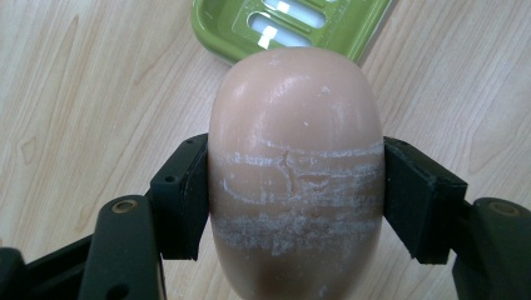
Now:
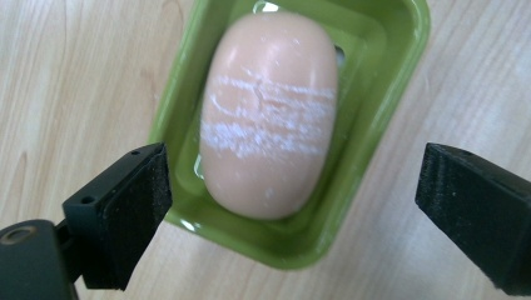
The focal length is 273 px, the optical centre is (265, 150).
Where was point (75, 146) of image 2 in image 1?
[124, 12]
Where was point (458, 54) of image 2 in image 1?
out of view
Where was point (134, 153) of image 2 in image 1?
on the gripper
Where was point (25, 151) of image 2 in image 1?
[77, 15]
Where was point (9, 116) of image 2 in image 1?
out of view
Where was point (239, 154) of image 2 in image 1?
moved
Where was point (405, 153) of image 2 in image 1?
[411, 24]
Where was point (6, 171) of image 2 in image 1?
[58, 33]
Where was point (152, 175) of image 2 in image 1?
on the gripper
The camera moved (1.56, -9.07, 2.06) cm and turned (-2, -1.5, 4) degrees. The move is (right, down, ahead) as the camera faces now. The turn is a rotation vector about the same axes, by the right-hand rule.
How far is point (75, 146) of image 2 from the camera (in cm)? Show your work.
Same point in image 1: (124, 12)
Lens distortion: small
With the camera's turn undone = (124, 12) rotated by (2, 1.5, -4) degrees = (121, 12)
Disparity in y = 12 - 146 = -134 px
Pixels from centre = 12 - 150 = -138 px
Depth = (focal length · move down - pixels from centre · move ahead) / disparity = (273 · (-9.07) - (-138) · 2.06) / (-134) = (-2476.11 - (-284.28)) / (-134) = -2191.83 / (-134) = 16.4 cm
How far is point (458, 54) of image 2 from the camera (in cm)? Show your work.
Same point in image 1: out of view, so can't triangulate
Depth by eye ≈ 13.0 cm
